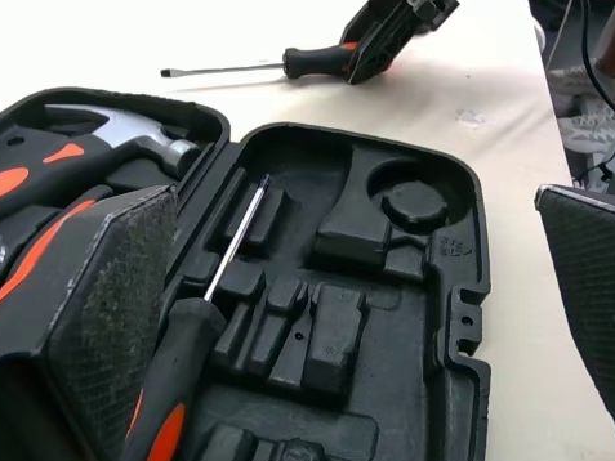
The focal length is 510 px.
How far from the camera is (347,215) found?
25.4cm

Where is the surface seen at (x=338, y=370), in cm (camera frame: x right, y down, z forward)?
(1.2, 5.6, 20.1)

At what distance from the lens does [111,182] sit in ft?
0.912

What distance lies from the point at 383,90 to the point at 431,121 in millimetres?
50

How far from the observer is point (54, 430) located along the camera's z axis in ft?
0.203

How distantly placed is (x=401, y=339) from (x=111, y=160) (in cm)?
17.9

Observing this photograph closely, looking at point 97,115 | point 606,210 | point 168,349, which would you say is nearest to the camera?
point 606,210

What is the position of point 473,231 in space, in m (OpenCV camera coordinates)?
(0.084, 0.000, 0.253)

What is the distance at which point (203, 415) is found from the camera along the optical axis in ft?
0.655

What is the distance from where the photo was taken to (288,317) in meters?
0.221

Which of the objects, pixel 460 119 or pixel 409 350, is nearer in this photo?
pixel 409 350

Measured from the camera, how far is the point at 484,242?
240 mm

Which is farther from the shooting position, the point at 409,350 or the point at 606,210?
the point at 409,350

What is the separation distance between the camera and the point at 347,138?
0.295 meters

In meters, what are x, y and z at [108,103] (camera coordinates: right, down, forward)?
(-0.118, -0.075, 0.309)

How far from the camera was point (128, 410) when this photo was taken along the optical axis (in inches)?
2.96

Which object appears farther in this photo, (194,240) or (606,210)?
(194,240)

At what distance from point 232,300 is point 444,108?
254mm

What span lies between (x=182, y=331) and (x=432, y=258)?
0.386 feet

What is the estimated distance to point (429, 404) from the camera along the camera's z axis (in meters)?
0.203

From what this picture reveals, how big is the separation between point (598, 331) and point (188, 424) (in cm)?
16.1

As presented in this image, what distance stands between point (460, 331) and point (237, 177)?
5.39 inches

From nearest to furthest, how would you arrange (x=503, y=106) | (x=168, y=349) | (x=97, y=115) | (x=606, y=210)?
(x=606, y=210) → (x=168, y=349) → (x=97, y=115) → (x=503, y=106)
